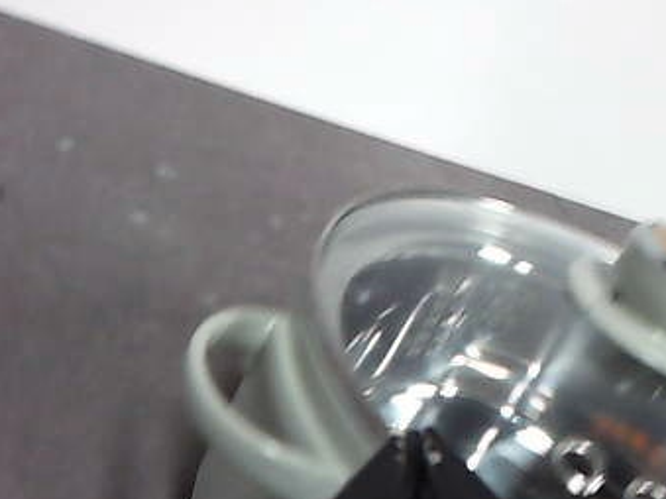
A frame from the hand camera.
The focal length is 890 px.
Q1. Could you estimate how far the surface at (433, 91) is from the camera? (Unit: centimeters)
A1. The surface at (433, 91) sits about 84.5 centimeters away.

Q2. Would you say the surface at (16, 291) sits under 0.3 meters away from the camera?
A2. no

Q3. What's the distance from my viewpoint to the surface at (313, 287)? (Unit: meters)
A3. The camera is 0.286 meters from the surface at (313, 287).

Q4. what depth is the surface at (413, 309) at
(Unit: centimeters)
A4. The surface at (413, 309) sits about 38.3 centimeters away.

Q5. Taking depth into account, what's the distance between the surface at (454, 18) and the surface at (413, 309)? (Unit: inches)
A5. Best guess: 19.4 inches.

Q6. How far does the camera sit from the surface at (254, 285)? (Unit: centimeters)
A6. 54.1 centimeters.

